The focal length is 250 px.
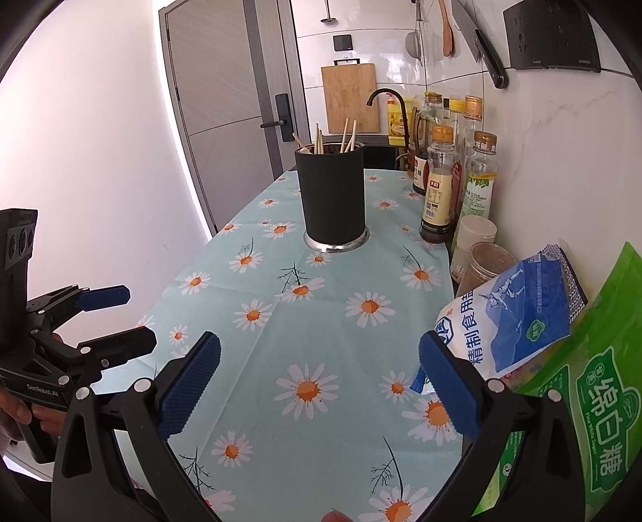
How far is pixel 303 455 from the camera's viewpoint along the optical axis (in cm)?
17.7

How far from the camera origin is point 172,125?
1.280 meters

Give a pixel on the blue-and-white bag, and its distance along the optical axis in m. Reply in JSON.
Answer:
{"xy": [518, 313], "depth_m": 0.148}

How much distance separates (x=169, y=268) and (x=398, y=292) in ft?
5.513

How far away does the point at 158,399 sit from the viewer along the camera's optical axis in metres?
0.060

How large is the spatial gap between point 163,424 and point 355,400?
201 millimetres

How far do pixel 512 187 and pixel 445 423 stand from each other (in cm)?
29.9

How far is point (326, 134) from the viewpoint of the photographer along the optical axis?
3.770ft

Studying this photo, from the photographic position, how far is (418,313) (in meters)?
0.291

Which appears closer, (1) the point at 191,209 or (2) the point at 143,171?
(2) the point at 143,171

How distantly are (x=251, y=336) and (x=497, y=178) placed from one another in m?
0.418

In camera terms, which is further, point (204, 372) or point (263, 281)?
point (263, 281)

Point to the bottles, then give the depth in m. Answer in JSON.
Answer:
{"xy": [439, 189], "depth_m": 0.344}

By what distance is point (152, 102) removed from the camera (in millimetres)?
1057

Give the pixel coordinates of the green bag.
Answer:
(598, 402)

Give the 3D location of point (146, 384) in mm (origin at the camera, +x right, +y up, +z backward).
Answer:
(-60, -41, -63)

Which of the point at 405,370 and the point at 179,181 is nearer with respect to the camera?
the point at 405,370

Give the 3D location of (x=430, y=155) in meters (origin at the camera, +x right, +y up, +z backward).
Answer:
(0.175, 0.174, -0.328)

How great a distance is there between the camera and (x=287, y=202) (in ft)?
1.988

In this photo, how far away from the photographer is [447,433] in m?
0.169
